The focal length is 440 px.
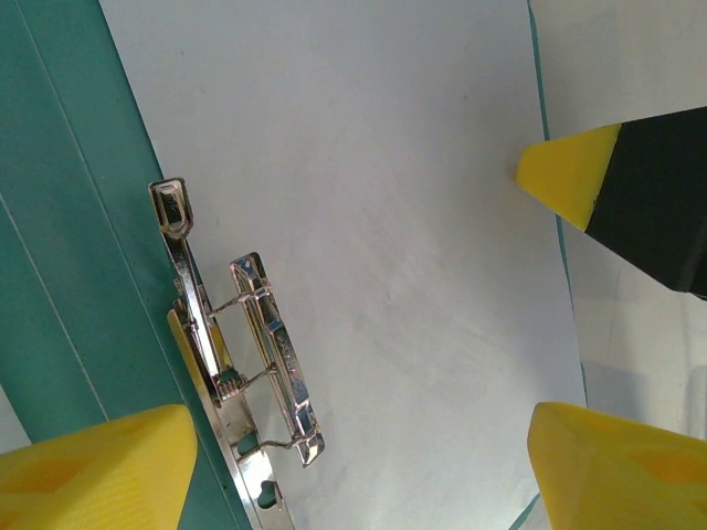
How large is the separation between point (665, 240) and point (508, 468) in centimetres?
16.5

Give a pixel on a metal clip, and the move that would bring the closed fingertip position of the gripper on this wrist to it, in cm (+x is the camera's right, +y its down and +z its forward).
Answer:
(270, 334), offset (-2.6, -1.5, 3.2)

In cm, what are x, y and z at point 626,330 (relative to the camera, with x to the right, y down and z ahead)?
(21.1, 5.1, 33.3)

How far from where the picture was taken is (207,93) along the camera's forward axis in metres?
0.132

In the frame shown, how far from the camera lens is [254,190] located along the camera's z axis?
0.143m

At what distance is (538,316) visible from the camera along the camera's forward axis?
0.253 meters

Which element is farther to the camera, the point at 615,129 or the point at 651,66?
the point at 651,66

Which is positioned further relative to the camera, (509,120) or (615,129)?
(509,120)

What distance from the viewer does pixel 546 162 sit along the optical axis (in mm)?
159

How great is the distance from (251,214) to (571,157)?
111mm

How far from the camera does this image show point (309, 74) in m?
0.154

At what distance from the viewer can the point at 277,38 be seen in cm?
14.5

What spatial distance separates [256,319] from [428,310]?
94 mm

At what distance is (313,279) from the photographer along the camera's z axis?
158mm

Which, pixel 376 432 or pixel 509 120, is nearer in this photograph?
pixel 376 432

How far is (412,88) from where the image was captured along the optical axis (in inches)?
7.25

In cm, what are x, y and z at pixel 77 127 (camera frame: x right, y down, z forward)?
(-7.2, -3.6, 11.3)

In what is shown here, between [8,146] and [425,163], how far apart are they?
5.72 inches
